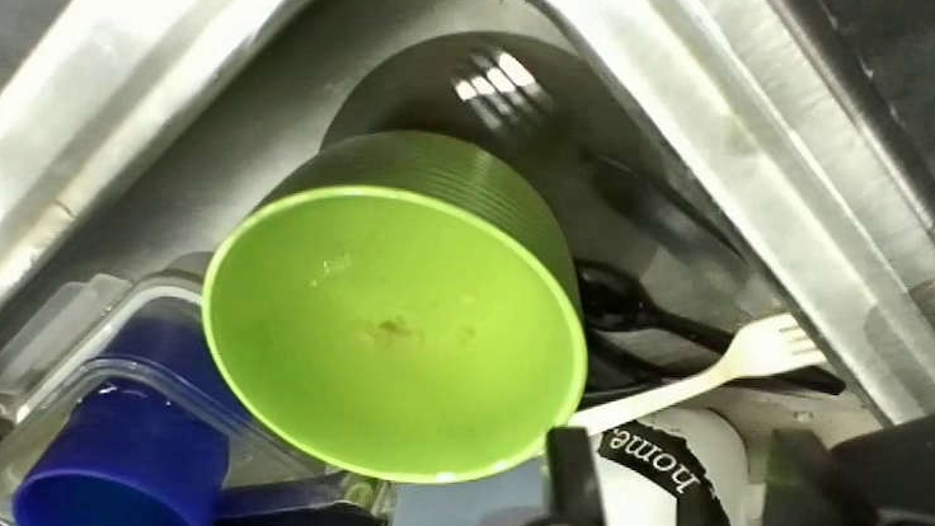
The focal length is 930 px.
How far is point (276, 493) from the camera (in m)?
0.43
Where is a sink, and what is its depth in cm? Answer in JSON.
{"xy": [773, 151], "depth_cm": 23.1}
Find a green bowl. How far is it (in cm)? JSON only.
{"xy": [396, 336], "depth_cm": 39.7}
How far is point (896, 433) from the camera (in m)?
0.21
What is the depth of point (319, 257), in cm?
36.2
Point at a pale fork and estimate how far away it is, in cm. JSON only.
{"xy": [727, 366], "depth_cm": 42.6}
